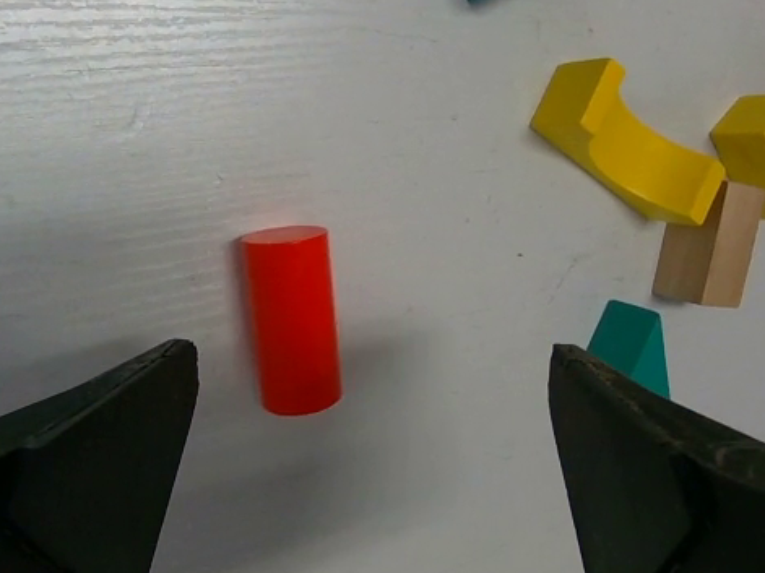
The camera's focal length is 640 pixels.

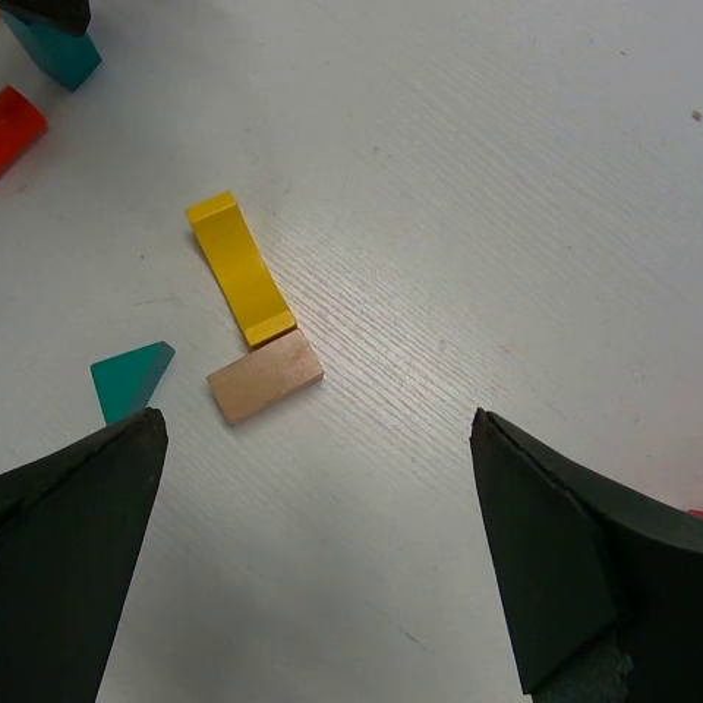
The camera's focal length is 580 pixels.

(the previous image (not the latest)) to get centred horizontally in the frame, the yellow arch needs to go left.
